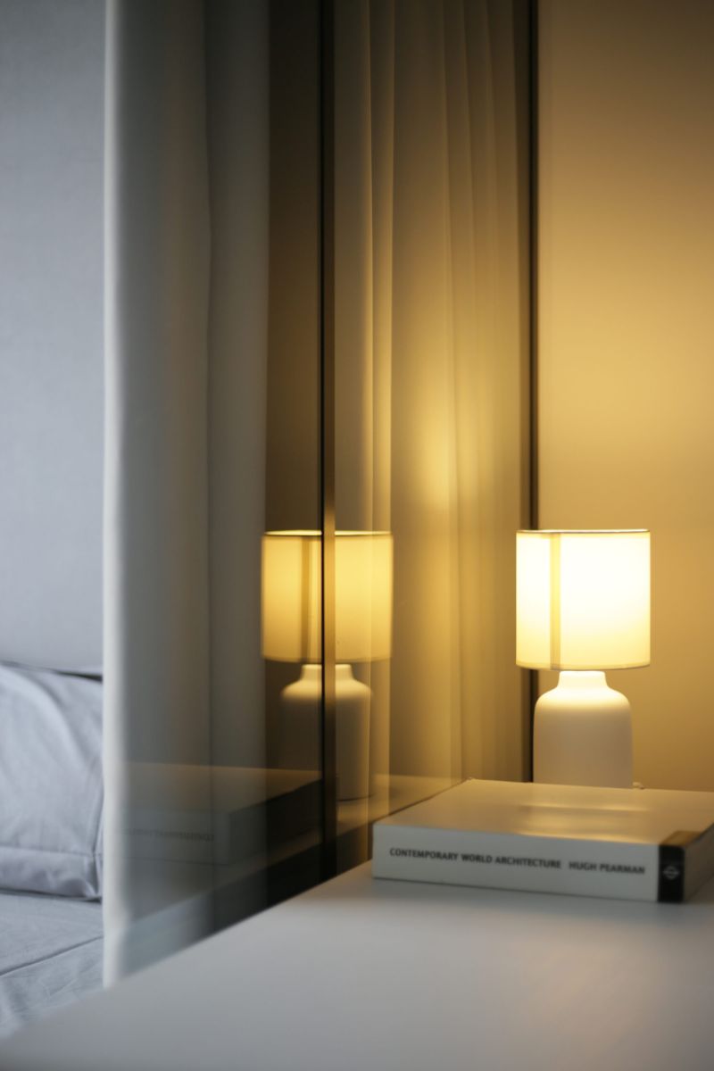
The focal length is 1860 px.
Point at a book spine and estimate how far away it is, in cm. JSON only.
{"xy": [516, 862], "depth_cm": 166.3}
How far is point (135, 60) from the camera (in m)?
1.608
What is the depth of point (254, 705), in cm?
174.9
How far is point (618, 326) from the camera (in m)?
2.455
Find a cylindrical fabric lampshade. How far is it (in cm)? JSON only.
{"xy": [583, 600], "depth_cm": 211.3}
